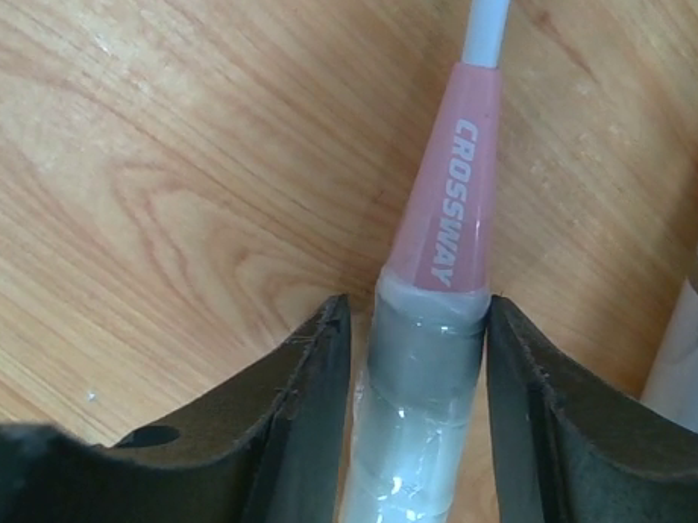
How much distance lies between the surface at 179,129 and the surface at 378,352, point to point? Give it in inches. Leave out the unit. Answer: 2.4
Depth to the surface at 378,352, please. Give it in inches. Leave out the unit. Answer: 5.6
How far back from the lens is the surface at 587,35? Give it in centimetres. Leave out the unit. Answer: 13.1
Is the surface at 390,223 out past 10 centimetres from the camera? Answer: yes
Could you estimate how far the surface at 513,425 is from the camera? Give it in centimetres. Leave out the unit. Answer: 9.1
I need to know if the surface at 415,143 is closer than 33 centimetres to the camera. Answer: yes
